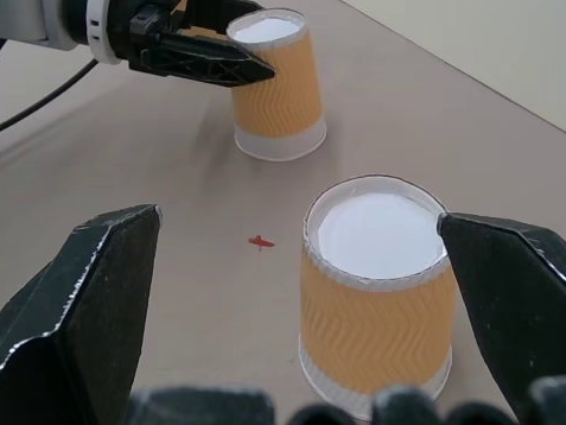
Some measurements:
**Taking depth into account, what's the distance between pixel (350, 137) and pixel (544, 133)? Tell me briefly.**
Taking depth into account, pixel (350, 137) and pixel (544, 133) are 0.132 m apart.

**Taking depth into account, what's the distance between pixel (296, 71) and pixel (387, 73)? Tell me briefly.**
Taking depth into account, pixel (296, 71) and pixel (387, 73) are 0.138 m apart.

**Taking depth into account, what's the distance between pixel (240, 183) and pixel (119, 110)? Tell me briefly.**
Taking depth into account, pixel (240, 183) and pixel (119, 110) are 0.157 m apart.

**Tell me how far into the scene pixel (296, 71) sits, measured from the camera. Tell me briefly.**
Measured from the camera, pixel (296, 71) is 0.298 m away.

**Find the depth of pixel (387, 73). Tell me briefly.**
Pixel (387, 73) is at a depth of 0.405 m.

**How far away does pixel (119, 110) sit from the point where this was shot? Tell me briefly.**
In this image, the depth of pixel (119, 110) is roughly 0.402 m.

